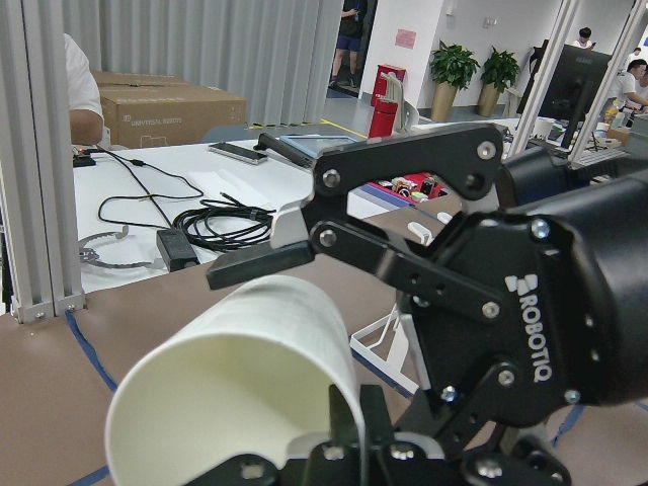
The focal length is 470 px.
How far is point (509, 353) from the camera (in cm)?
16.6
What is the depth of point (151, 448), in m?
0.16
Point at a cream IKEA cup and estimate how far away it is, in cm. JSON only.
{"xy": [235, 385], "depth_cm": 19.7}
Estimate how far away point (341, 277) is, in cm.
71.6
